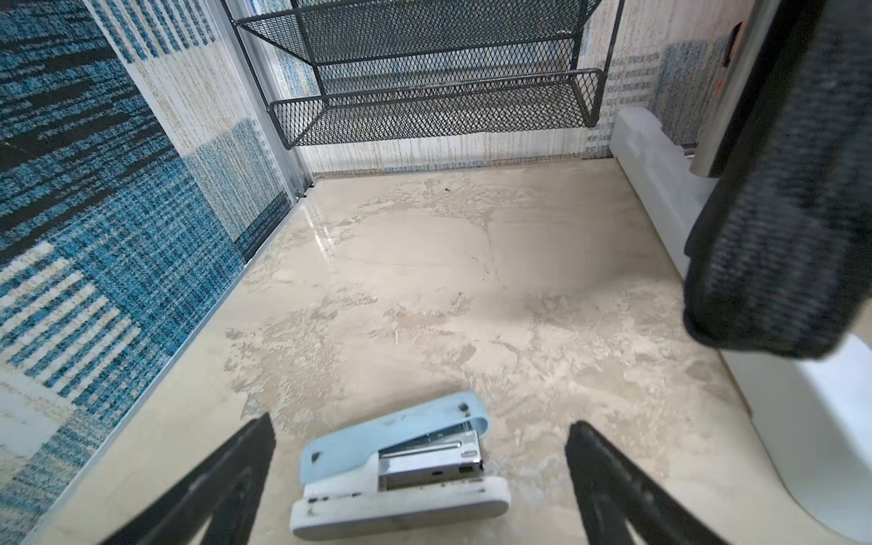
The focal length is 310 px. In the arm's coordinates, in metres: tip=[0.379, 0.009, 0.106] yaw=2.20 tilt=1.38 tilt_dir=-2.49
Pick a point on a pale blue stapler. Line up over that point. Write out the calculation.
Pale blue stapler: pixel (396, 464)
Going straight down, the gripper lands at: (442, 509)
Error right in the picture ≈ -0.023 m
Error up in the picture ≈ 0.019 m
Picture right, in the arm's axes = (cos(yaw), sin(yaw)) = (cos(2.20), sin(2.20)) = (-0.589, 0.808)
Picture up, in the arm's axes = (-sin(yaw), cos(yaw)) = (-0.808, -0.589)
Move = error right × picture right + error up × picture up = -0.023 × (-0.589, 0.808) + 0.019 × (-0.808, -0.589) = (-0.002, -0.030) m
New position = tip + move = (0.379, 0.009) + (-0.002, -0.030) = (0.377, -0.021) m
Distance to move = √((-0.002)² + (-0.030)²) = 0.030 m
Already lined up (within 0.02 m)? 0.030 ≥ 0.02, so no
